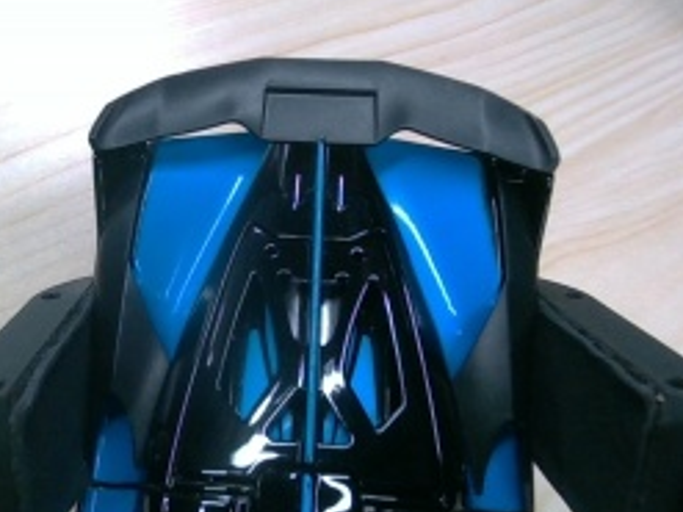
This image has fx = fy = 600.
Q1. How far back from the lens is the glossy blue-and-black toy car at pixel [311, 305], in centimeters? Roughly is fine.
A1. 8 cm

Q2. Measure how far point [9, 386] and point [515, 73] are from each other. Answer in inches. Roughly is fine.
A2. 8 in

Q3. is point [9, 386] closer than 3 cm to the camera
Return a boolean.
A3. False

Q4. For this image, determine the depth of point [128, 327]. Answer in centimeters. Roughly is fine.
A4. 8 cm

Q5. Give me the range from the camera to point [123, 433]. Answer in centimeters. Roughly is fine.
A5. 7 cm

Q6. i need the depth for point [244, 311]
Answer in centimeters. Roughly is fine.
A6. 8 cm

